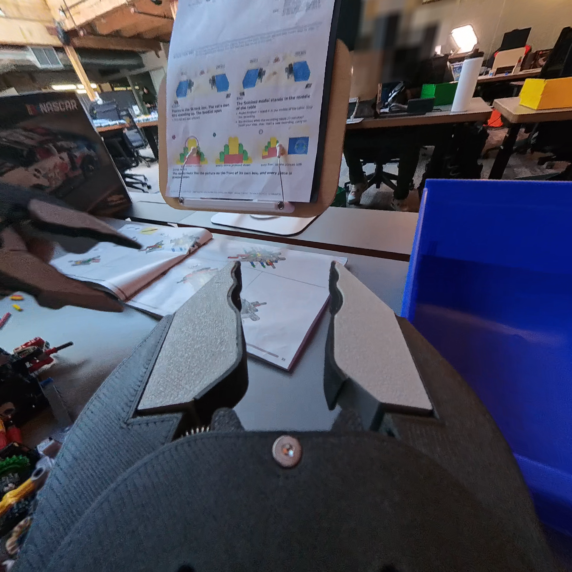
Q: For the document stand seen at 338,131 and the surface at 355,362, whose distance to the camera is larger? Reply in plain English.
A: The more distant is the document stand seen at 338,131.
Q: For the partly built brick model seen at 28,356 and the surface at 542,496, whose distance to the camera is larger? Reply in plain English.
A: The more distant is the partly built brick model seen at 28,356.
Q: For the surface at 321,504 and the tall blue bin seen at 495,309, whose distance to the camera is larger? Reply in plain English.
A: The more distant is the tall blue bin seen at 495,309.
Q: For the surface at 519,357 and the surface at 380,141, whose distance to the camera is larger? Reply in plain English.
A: The more distant is the surface at 380,141.
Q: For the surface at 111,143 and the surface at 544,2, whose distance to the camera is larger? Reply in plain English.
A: The more distant is the surface at 544,2.
